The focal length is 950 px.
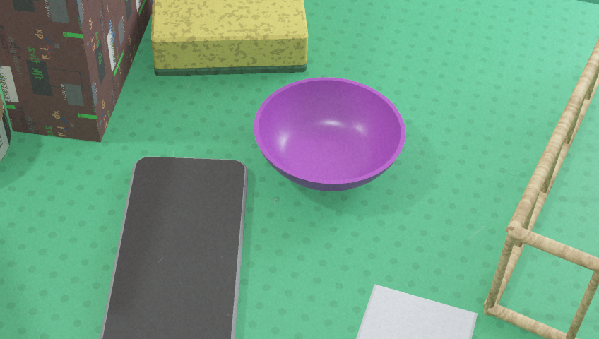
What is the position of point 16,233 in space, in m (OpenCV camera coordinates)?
(-0.173, 0.039, 0.582)

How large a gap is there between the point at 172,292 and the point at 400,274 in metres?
0.136

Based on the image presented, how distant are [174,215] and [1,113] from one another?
0.434ft

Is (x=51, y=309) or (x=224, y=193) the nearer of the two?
(x=51, y=309)

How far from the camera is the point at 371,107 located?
64.1cm

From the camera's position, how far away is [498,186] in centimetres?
62.3

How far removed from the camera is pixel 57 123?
629 mm

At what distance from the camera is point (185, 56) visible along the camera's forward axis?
67.2cm

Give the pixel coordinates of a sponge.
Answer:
(228, 37)

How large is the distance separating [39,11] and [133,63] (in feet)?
0.448

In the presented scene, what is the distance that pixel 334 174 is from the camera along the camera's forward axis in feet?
2.031

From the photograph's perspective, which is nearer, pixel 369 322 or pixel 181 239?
pixel 369 322

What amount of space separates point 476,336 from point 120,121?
0.280m

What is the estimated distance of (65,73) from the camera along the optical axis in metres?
0.594

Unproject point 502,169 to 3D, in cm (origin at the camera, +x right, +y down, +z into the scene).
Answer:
(13.5, 0.0, 63.3)

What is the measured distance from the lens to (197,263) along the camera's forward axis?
0.561m

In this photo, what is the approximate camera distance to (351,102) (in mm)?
647

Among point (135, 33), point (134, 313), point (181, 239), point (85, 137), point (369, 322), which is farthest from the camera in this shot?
point (135, 33)
